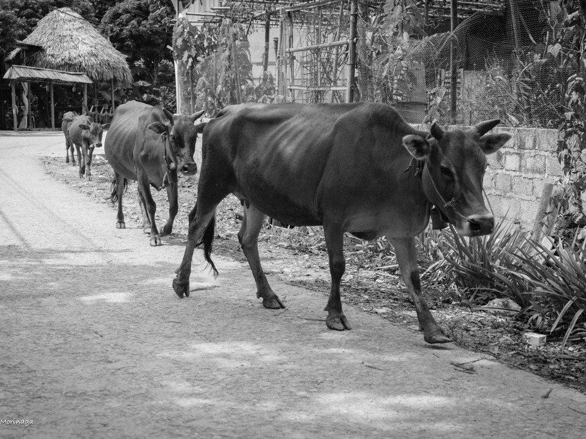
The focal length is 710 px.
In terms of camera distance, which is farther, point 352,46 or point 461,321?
point 352,46

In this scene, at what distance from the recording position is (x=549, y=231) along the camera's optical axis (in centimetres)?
726

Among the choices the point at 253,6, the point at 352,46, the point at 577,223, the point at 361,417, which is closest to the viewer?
the point at 361,417

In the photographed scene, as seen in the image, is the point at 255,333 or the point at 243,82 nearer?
the point at 255,333

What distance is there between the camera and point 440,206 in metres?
4.80

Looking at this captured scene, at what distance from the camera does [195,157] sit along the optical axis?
15.4 metres

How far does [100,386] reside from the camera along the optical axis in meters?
4.09

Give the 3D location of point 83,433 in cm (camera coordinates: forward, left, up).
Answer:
(346, 103, -106)

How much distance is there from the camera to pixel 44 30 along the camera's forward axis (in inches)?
1596

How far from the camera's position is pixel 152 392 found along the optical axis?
4040 millimetres

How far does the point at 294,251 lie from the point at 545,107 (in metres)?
3.35

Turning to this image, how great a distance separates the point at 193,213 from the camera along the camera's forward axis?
21.4ft

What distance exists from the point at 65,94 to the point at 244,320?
133 feet

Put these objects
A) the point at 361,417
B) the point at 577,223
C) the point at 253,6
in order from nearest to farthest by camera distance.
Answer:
the point at 361,417, the point at 577,223, the point at 253,6

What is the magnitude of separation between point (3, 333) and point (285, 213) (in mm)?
2320

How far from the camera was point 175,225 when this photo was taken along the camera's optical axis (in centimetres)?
1056

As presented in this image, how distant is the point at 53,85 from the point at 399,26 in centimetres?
3452

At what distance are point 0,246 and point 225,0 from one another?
8244 mm

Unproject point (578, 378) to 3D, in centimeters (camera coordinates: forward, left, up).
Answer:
(459, -184, -102)

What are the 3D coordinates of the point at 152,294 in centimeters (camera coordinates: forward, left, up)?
(641, 128, -69)

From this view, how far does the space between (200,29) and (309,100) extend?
23.1ft

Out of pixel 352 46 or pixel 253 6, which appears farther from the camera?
pixel 253 6

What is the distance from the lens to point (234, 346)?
495 cm
